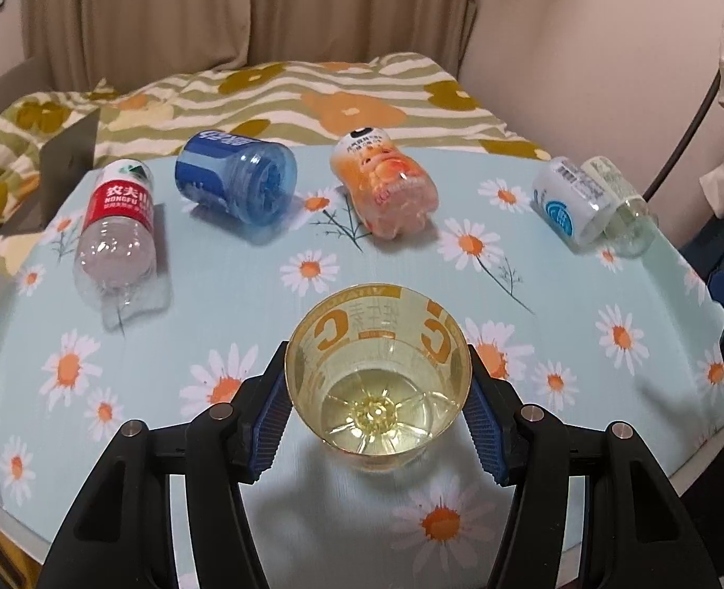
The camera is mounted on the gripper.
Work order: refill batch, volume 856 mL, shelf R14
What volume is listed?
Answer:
856 mL
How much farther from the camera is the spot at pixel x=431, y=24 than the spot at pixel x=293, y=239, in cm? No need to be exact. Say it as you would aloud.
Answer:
eighty-three centimetres
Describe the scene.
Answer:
A black two-fingered gripper holds a clear, yellowish container with orange lettering above a table. Several plastic bottles or bottle-like containers lie on their sides across the tabletop. Behind the table are a bed with a patterned cover and brown curtains.
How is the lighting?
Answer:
The scene is evenly lit with soft indoor light and faint shadows.
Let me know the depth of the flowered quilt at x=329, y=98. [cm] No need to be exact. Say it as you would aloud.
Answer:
eighty centimetres
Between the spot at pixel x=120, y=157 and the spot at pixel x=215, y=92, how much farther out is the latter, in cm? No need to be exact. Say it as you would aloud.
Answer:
twenty-four centimetres
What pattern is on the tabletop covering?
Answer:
White daisies with orange centres
